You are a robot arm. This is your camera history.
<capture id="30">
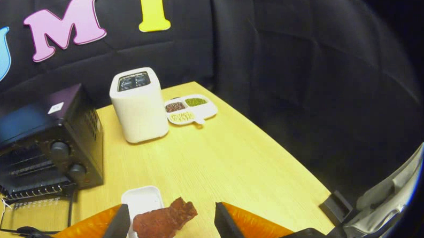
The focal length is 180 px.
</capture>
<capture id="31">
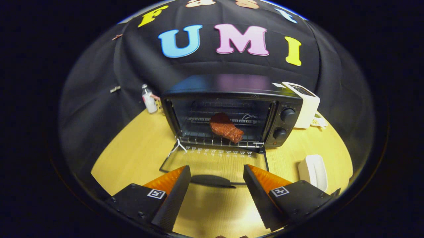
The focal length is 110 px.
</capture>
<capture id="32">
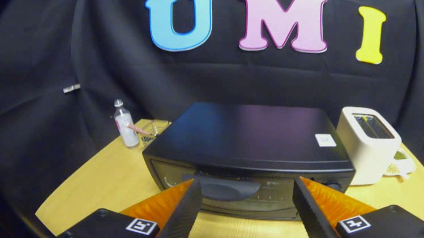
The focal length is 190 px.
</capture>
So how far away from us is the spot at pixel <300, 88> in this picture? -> Somewhere near 693 mm.
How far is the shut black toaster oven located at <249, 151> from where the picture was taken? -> It's roughly 257 mm from the lens.
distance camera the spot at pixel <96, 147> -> The depth is 861 mm.
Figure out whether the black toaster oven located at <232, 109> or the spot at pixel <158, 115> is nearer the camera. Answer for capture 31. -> The black toaster oven located at <232, 109> is in front.
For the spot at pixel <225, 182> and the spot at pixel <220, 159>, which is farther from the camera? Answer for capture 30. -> My answer is the spot at pixel <220, 159>.
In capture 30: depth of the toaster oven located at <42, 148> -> It's 182 mm away.
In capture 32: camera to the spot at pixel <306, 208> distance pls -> That's 98 mm.
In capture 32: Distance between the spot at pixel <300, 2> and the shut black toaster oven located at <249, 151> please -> roughly 700 mm
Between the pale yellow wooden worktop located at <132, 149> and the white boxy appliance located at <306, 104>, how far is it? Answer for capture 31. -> Close to 664 mm.
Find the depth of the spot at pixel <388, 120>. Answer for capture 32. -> Roughly 663 mm.
